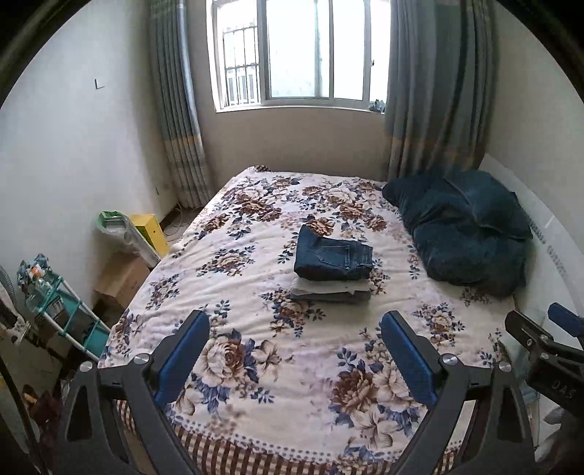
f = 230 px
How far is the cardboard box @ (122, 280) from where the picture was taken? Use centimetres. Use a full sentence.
The cardboard box @ (122, 280) lies at roughly 116.4 centimetres from the camera.
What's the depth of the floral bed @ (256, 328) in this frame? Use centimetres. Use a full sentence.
The floral bed @ (256, 328) appears at a camera distance of 69.8 centimetres.
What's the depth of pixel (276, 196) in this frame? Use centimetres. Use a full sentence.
Pixel (276, 196) is at a depth of 131.8 centimetres.
